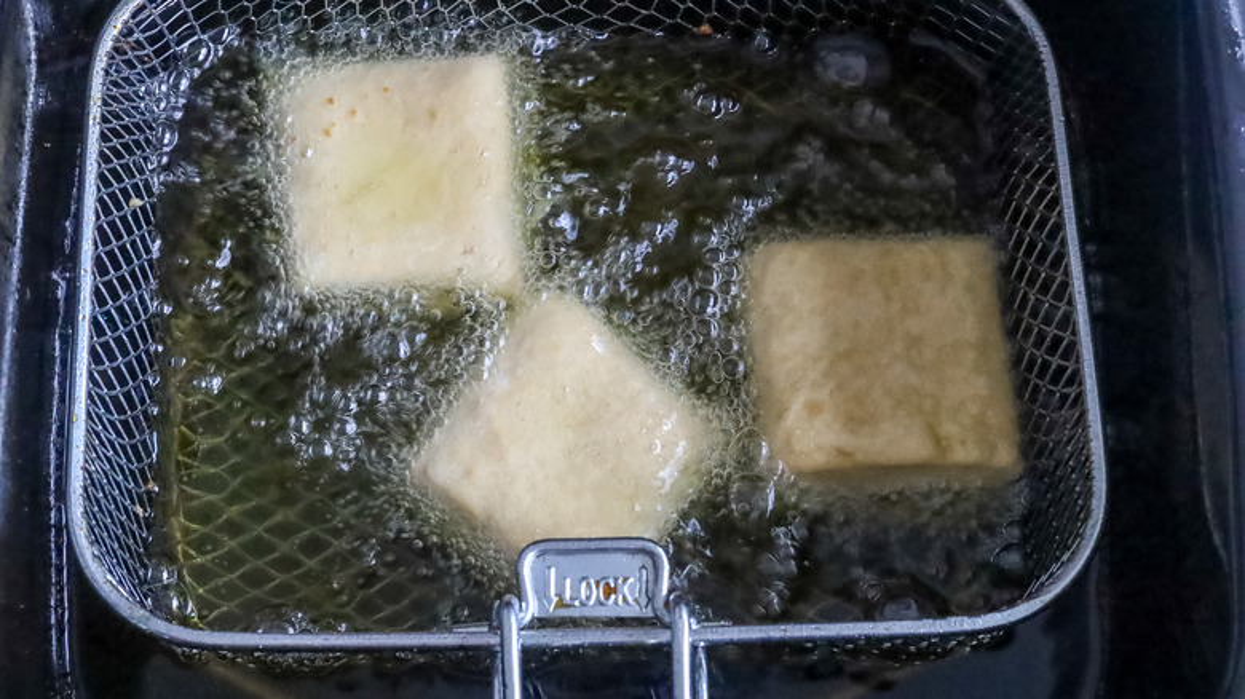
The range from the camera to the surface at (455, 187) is forty centimetres.
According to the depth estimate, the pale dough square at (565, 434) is thirty-nine centimetres from the camera.
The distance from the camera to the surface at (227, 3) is forty-two centimetres.
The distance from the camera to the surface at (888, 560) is thirty-nine centimetres.
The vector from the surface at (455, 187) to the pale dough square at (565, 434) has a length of seven centimetres.
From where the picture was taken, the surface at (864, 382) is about thirty-nine centimetres away.
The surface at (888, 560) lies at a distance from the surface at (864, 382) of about four centimetres.
